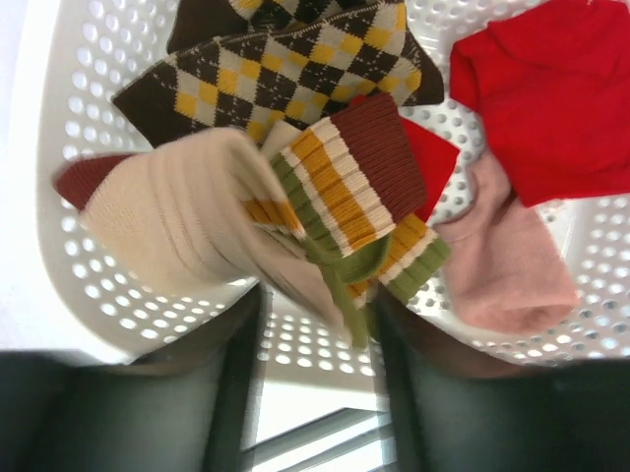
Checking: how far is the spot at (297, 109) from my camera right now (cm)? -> 24.4 centimetres
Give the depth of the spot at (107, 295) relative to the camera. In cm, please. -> 19.8 centimetres
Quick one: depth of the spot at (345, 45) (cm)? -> 19.9 centimetres
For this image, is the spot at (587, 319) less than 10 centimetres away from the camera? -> nope
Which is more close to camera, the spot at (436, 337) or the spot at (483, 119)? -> the spot at (436, 337)
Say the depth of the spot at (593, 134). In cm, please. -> 22.5 centimetres
